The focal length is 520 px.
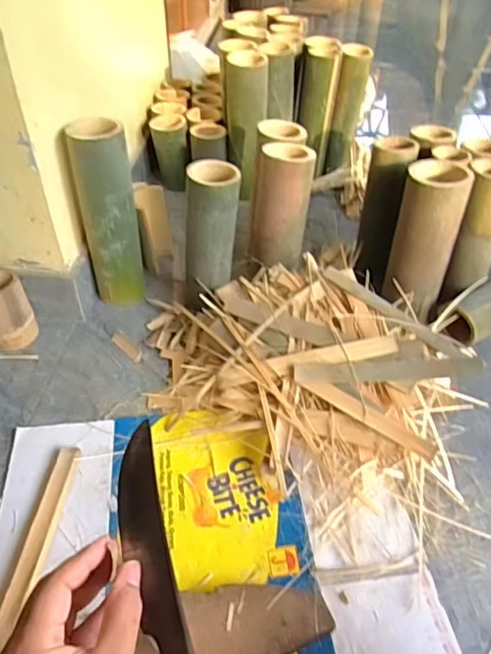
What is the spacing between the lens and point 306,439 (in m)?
0.742

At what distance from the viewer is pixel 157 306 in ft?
3.259

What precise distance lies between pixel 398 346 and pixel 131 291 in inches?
19.86

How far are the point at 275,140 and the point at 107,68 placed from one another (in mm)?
449

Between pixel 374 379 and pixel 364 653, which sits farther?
pixel 374 379

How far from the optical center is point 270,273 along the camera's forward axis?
92.5 cm

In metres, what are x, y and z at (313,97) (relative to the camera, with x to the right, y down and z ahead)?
(0.156, -0.525, 1.179)

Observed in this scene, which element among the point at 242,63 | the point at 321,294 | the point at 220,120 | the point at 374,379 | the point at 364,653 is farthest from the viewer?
the point at 220,120

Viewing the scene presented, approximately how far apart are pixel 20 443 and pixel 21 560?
18.2 cm

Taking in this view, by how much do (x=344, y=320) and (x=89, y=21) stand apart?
2.395 ft

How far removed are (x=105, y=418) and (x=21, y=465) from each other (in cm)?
13.4

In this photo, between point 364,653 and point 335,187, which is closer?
point 364,653

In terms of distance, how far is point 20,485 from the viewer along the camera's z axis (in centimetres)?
71.4

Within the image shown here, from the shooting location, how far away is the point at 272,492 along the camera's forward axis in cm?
71.5

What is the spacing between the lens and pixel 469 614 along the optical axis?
24.27 inches

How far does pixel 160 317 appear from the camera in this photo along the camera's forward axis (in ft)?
3.172

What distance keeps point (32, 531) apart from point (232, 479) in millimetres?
267

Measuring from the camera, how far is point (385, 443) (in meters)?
0.721

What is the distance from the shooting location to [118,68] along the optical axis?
3.745 feet

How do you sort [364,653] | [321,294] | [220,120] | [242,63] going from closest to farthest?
[364,653], [321,294], [242,63], [220,120]

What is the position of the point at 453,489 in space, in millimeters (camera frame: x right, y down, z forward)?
(293, 228, 725)

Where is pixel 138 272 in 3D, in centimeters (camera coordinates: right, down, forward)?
(-20.3, -10.3, 98.0)
